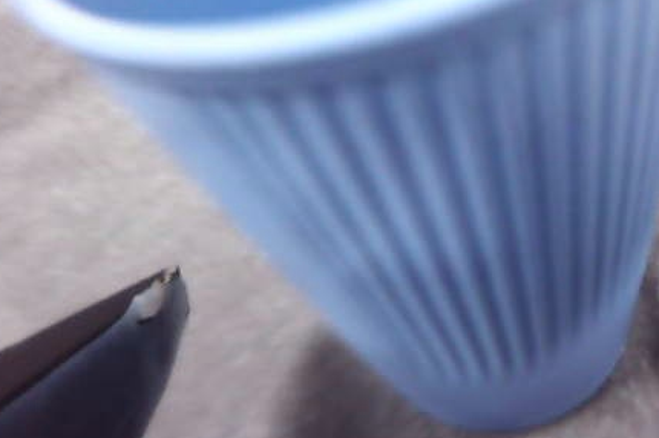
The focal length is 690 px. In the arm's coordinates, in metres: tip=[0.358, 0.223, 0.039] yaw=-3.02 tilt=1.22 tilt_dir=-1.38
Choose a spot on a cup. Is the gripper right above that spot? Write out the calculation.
Cup: at (396, 13)
Spot straight below the gripper: (446, 350)
Gap right in the image ≈ 0.011 m, ignoring height (the point only appears left of the landing spot because of the viewpoint)
Gap up in the image ≈ -0.039 m, ignoring height (the point only appears above the landing spot because of the viewpoint)
Image right, in the arm's axes = (cos(yaw), sin(yaw)) = (cos(-3.02), sin(-3.02)) = (-0.993, -0.121)
Image up, in the arm's axes = (-sin(yaw), cos(yaw)) = (0.121, -0.993)
Move = gap right × image right + gap up × image up = 0.011 × (-0.993, -0.121) + (-0.039) × (0.121, -0.993) = (-0.016, 0.037) m
New position = tip + move = (0.358, 0.223) + (-0.016, 0.037) = (0.342, 0.260) m
Distance to move = √((-0.016)² + 0.037²) = 0.040 m
Lined up (within 0.02 m)? 0.040 ≥ 0.02, so no
